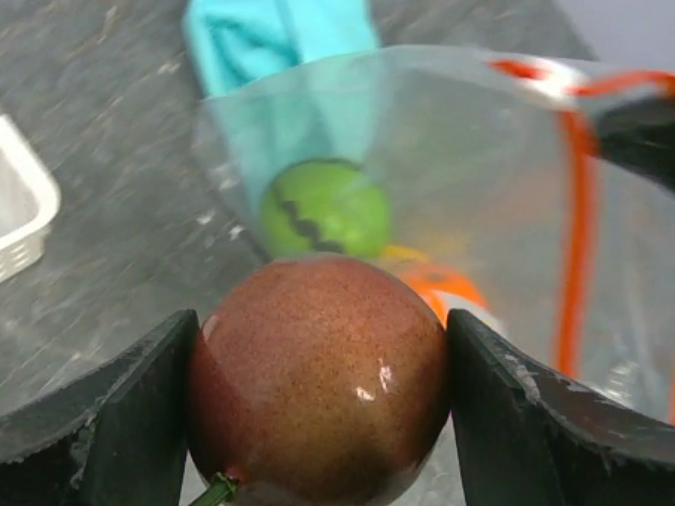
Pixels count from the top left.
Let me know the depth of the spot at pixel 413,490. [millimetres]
422 mm

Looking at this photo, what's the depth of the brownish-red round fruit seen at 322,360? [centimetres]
11.3 cm

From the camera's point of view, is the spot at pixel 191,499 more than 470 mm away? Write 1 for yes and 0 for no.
0

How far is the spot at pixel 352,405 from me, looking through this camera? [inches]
4.4 in

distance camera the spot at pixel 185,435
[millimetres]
125 mm

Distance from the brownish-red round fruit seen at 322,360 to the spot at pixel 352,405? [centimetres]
1.0 cm

